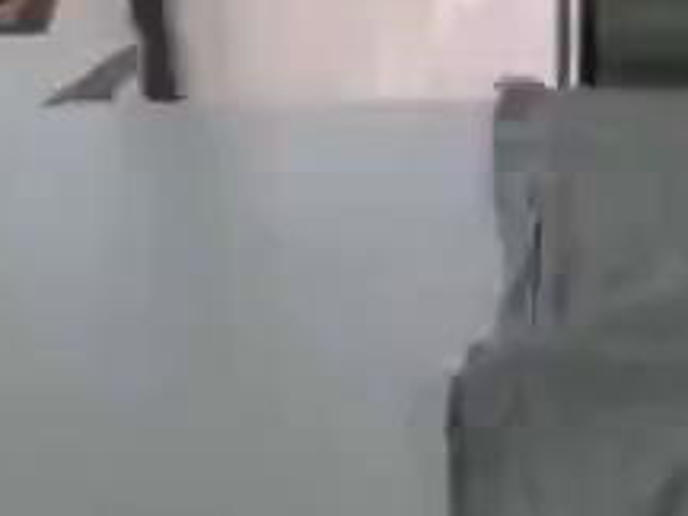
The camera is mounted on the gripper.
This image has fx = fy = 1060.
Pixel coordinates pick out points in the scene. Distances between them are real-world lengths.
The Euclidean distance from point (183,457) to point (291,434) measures 3 cm.
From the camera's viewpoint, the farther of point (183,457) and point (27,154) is point (27,154).
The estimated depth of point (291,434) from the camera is 31 cm.
